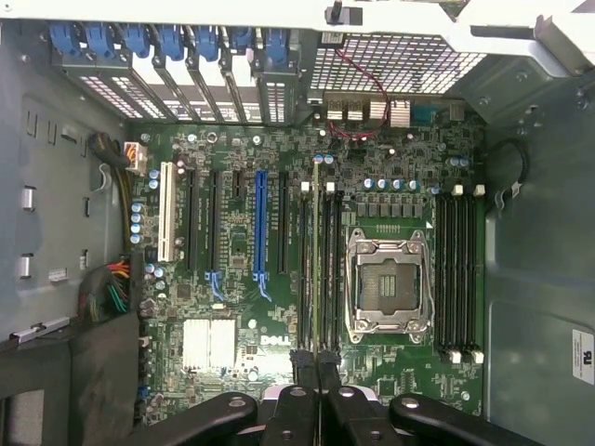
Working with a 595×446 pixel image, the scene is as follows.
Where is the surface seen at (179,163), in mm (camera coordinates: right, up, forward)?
(-101, 56, 317)

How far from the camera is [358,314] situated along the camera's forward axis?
32.7 cm

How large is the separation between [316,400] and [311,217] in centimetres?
23.7

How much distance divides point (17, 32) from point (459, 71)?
0.274 meters

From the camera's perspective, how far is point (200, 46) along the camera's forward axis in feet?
0.699

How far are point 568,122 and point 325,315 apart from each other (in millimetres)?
231

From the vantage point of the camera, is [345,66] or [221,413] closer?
[221,413]

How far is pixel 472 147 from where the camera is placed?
0.341 meters

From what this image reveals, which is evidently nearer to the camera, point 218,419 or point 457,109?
point 218,419

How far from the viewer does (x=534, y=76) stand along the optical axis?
8.58 inches

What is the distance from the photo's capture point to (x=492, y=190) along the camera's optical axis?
329 mm

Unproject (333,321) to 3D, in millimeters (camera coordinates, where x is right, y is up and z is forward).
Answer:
(33, -84, 328)

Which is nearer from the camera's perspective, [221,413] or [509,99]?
[221,413]

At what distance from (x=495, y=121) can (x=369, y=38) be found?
0.134m

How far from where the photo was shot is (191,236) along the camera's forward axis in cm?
32.3

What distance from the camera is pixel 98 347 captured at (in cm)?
23.6

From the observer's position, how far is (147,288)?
1.063 feet

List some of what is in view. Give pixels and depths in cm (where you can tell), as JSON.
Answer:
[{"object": "socket", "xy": [383, 283], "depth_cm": 33.0}, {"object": "ram", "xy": [316, 252]}]
